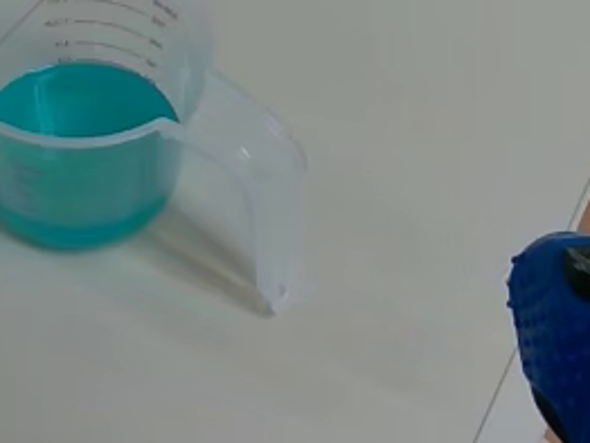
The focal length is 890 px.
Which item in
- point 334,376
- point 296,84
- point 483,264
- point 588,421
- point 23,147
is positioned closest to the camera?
point 588,421

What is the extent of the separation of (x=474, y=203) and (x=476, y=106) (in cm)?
5.4

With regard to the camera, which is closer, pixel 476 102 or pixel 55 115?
pixel 55 115

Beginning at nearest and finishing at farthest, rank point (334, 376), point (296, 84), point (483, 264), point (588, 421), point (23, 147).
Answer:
point (588, 421)
point (23, 147)
point (334, 376)
point (483, 264)
point (296, 84)

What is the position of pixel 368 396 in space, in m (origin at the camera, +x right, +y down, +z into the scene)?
(0.027, 0.066, 0.331)

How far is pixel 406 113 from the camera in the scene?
40.8 cm

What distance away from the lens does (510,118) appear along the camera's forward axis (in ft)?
1.365

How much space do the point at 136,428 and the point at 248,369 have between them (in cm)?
4.7

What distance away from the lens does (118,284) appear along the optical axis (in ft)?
1.109

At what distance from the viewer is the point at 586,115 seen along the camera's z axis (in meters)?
0.425

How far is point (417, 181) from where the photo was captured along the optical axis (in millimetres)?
388

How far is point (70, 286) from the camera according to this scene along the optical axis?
0.334m

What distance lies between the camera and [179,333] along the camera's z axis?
13.05 inches

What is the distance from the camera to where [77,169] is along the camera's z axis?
0.930ft

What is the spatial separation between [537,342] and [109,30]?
0.262 metres

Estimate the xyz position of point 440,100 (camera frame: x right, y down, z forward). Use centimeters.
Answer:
(6.6, -5.6, 41.5)

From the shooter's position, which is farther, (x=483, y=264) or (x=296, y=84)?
(x=296, y=84)

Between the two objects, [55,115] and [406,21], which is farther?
[406,21]

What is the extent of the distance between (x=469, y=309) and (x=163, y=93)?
0.490ft

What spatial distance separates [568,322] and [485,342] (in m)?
0.253

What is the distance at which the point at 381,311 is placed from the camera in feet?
1.152

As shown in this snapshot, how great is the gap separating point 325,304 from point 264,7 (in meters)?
0.160

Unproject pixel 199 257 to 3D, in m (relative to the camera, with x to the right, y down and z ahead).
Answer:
(-0.038, 0.014, 0.350)
